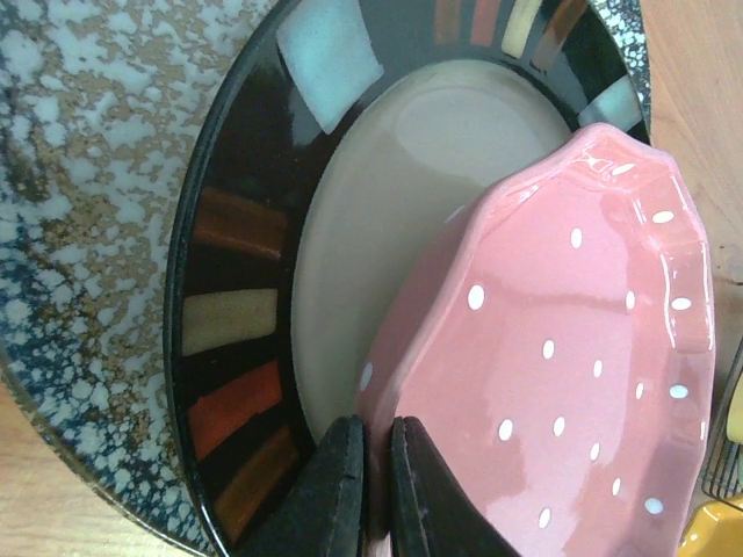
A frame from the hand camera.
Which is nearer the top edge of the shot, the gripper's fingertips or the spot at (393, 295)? The spot at (393, 295)
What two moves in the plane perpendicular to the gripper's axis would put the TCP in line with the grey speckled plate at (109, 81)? Left: 57 millimetres / up: 70 millimetres
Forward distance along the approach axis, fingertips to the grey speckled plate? 33 millimetres
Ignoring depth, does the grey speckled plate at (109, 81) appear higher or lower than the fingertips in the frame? Higher
